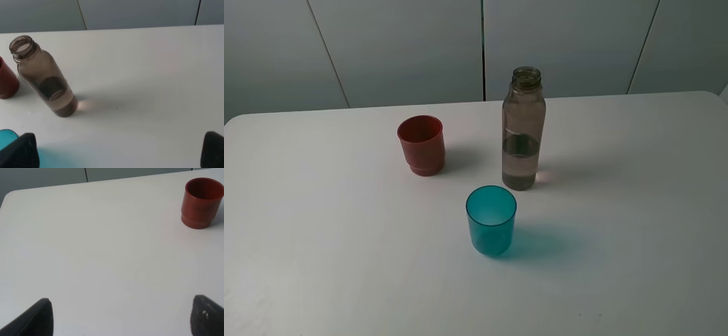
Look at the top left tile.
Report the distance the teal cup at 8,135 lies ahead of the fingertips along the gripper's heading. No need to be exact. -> Roughly 25cm ahead of the tips.
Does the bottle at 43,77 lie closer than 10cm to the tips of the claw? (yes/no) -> no
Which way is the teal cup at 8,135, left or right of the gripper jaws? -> It's left for the teal cup at 8,135.
